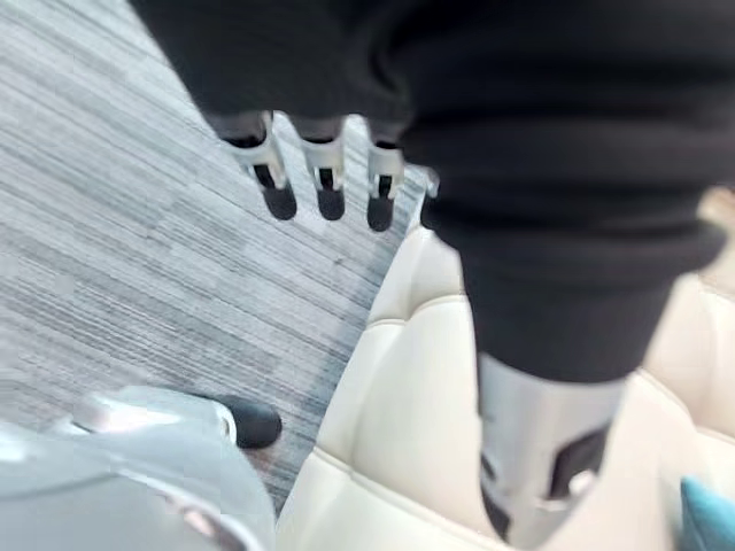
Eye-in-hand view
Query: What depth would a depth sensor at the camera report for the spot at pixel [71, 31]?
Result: 0.62 m
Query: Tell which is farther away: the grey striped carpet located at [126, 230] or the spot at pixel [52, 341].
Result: the grey striped carpet located at [126, 230]
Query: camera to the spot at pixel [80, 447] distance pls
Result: 0.13 m
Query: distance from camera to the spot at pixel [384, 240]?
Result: 0.74 m
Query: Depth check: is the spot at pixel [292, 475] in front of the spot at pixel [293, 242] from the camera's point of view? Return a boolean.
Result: true
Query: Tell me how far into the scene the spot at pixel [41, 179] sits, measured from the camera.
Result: 0.53 m
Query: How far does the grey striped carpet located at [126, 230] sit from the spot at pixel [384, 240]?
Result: 0.45 m
